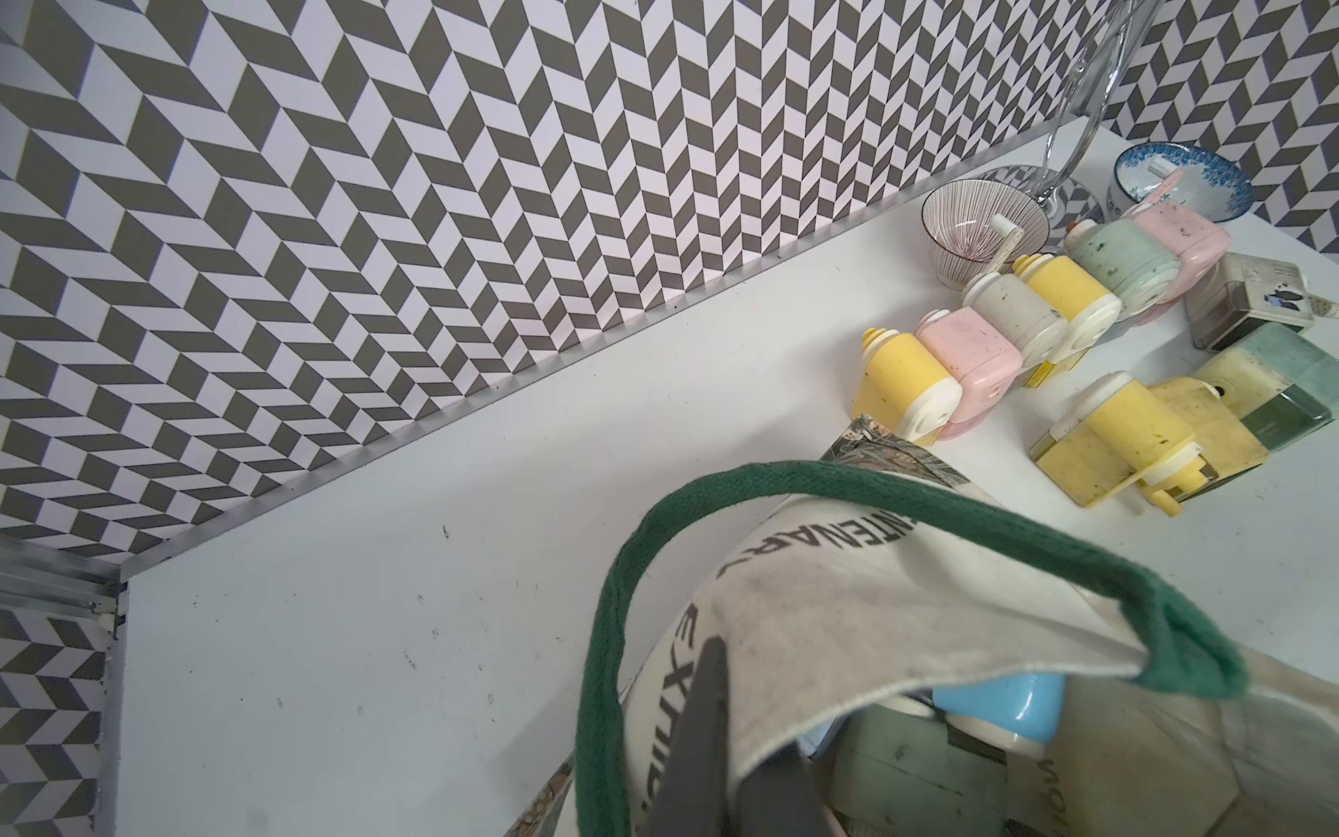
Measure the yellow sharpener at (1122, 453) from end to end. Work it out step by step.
Physical span: about 10.8 cm
Edge pixels: (1072, 406), (1180, 508)
Span in the image = sqrt((1180 - 1072)^2 + (508 - 406)^2) = 149 px
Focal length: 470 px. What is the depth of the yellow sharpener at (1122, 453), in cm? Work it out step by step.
Distance from the camera = focal length * physical span / span in the image = 470 * 10.8 / 149 = 34.1 cm
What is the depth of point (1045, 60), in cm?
55.2
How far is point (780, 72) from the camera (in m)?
0.401
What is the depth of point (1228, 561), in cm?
36.5
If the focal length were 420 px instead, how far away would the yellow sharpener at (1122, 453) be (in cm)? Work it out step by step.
Distance from the camera = focal length * physical span / span in the image = 420 * 10.8 / 149 = 30.4 cm
